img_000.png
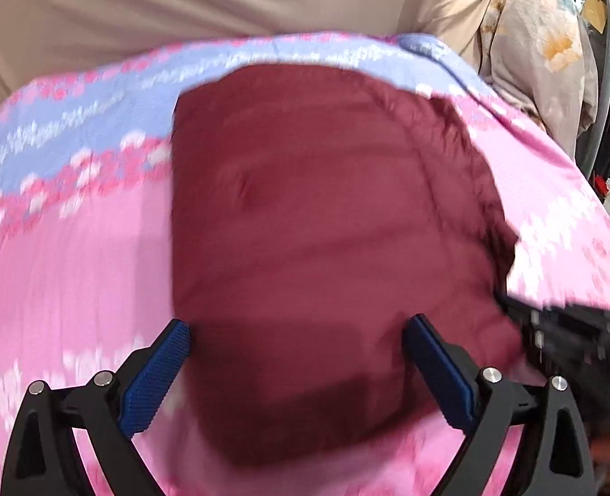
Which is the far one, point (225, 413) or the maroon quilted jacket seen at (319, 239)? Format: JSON {"value": "maroon quilted jacket seen at (319, 239)"}
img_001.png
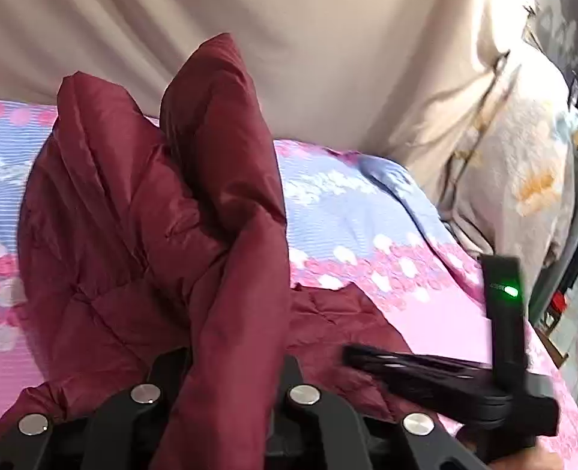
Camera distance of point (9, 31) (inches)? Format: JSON {"value_in": 13.3}
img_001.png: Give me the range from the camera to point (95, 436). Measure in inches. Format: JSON {"value_in": 2.2}
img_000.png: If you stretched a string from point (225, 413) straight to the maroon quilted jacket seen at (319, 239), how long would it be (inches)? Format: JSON {"value_in": 3.6}
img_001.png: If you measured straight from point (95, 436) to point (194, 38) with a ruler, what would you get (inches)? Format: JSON {"value_in": 21.1}
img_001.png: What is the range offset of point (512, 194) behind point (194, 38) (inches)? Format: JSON {"value_in": 9.5}
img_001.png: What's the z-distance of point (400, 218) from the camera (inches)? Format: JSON {"value_in": 27.7}
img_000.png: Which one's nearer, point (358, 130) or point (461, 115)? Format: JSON {"value": "point (358, 130)"}
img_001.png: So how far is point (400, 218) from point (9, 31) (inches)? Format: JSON {"value_in": 29.0}
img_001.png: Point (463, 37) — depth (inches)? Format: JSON {"value_in": 26.3}
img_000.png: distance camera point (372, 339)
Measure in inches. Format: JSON {"value_in": 4.5}
